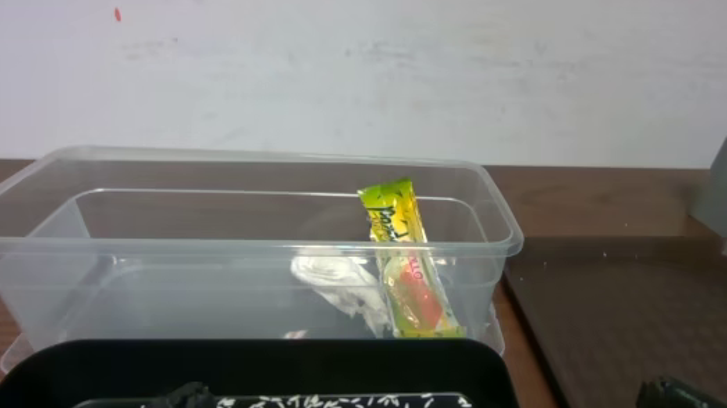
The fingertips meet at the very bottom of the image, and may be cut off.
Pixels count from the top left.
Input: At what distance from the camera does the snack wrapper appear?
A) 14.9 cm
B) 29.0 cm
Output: B
